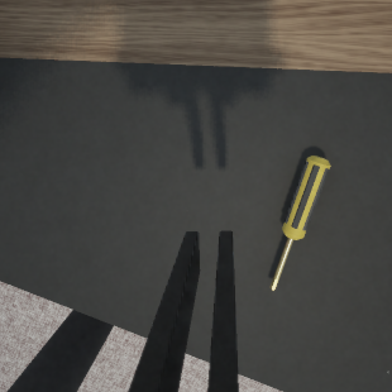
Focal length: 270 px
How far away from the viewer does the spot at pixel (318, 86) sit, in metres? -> approx. 0.173 metres
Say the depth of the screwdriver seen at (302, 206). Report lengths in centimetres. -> approx. 18.5 centimetres
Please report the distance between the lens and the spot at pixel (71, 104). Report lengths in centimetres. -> approx. 20.6 centimetres
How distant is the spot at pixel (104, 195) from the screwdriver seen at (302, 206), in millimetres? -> approx. 153 millimetres
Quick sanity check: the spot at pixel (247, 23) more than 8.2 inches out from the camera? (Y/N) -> N
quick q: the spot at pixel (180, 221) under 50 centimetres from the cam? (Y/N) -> Y
